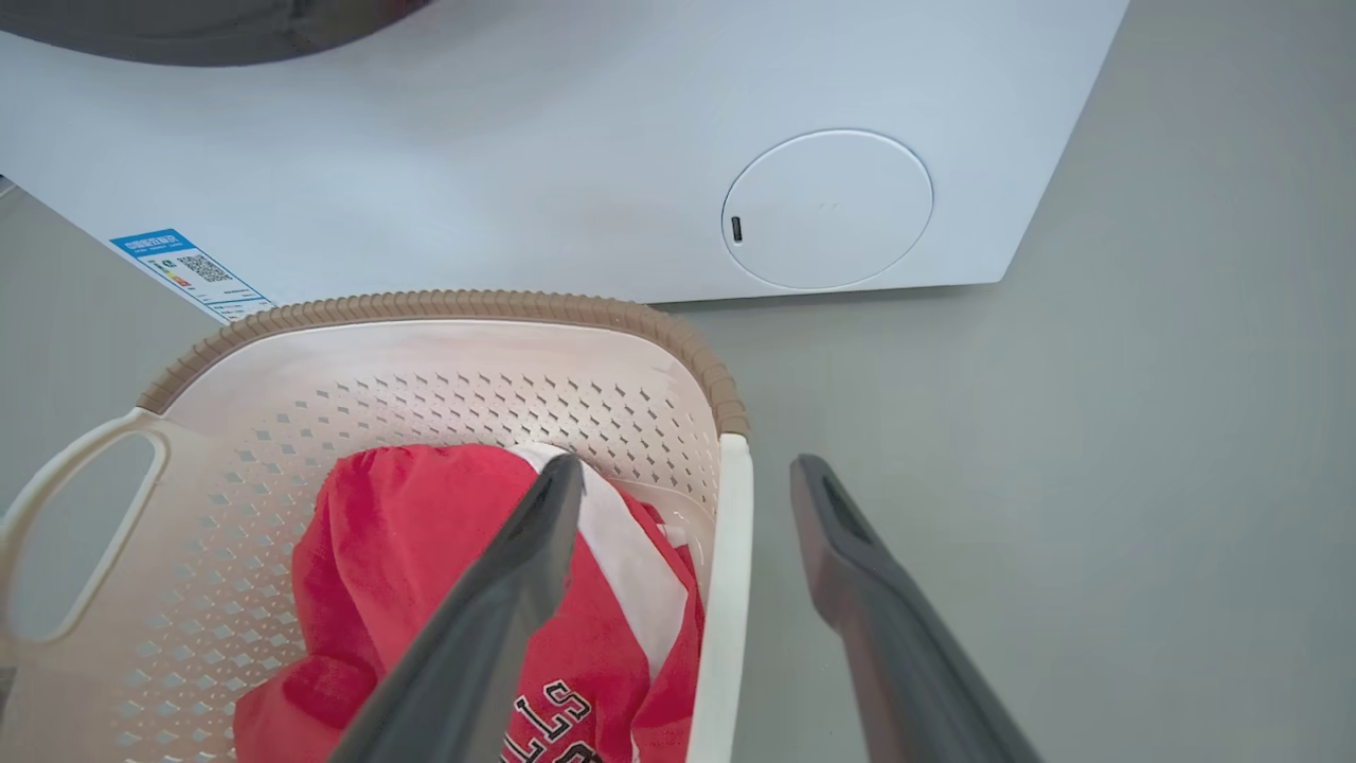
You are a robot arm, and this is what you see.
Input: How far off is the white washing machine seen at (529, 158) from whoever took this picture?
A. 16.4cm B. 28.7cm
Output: B
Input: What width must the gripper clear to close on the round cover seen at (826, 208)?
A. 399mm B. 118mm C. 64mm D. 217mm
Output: B
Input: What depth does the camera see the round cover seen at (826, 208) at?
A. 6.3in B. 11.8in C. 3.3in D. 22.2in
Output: B
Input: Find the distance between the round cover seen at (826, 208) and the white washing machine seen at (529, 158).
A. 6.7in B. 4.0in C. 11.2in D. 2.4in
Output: A
